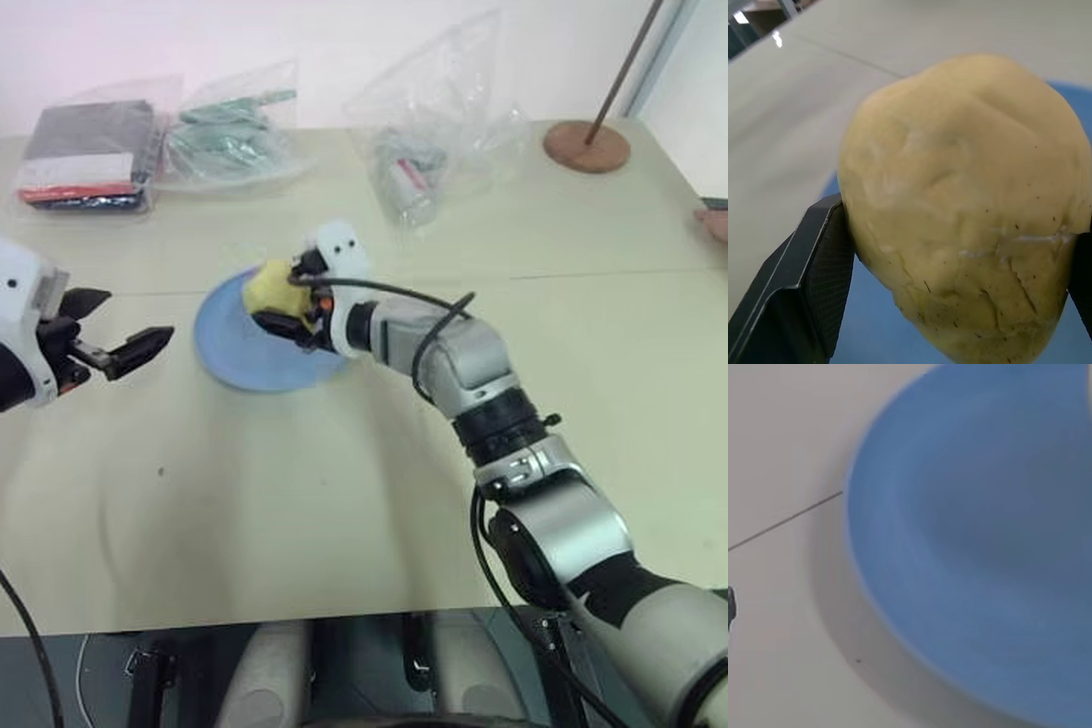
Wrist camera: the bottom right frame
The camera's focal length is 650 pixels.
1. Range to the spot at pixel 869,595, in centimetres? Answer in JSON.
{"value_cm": 22.1}
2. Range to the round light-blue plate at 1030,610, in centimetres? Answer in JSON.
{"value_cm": 23.0}
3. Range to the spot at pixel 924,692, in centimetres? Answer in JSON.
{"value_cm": 21.9}
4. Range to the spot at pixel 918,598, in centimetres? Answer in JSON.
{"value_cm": 23.1}
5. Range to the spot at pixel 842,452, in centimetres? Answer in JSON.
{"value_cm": 29.5}
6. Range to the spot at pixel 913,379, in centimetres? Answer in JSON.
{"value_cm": 29.7}
